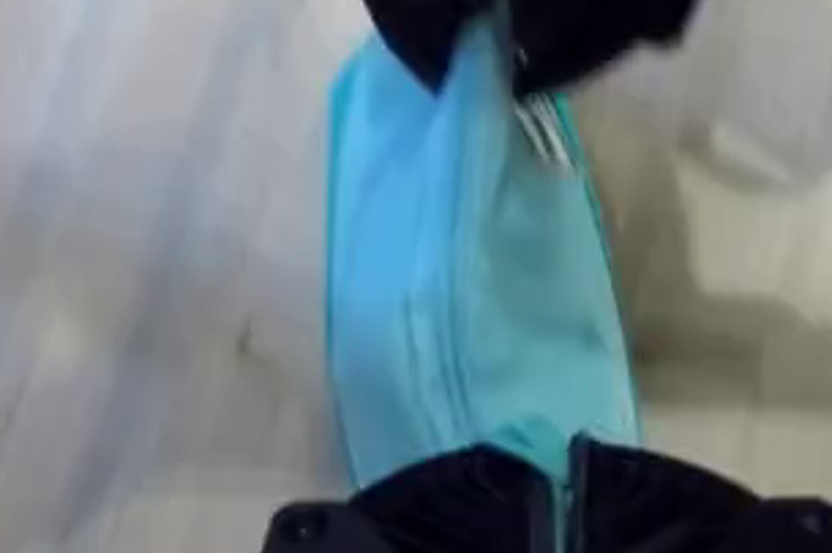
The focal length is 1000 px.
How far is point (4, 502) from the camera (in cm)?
31.8
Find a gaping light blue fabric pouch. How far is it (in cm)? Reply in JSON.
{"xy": [476, 336], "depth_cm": 24.4}
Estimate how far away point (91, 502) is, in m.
0.320
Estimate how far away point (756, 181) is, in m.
0.347
